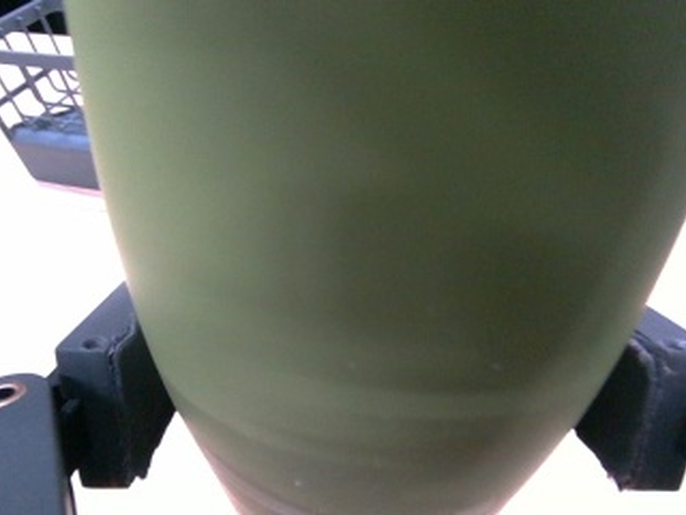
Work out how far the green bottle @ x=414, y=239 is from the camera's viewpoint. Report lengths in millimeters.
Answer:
It's roughly 42 millimeters from the lens.
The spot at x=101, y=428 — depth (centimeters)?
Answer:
The camera is 6.9 centimeters from the spot at x=101, y=428.
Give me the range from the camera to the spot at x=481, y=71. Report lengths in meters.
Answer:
About 0.035 meters.
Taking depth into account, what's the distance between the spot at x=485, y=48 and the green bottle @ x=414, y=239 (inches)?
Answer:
~0.6 inches
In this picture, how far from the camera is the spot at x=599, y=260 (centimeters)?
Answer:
I'd say 4.7 centimeters.
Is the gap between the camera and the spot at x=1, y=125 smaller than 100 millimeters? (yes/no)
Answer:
No.
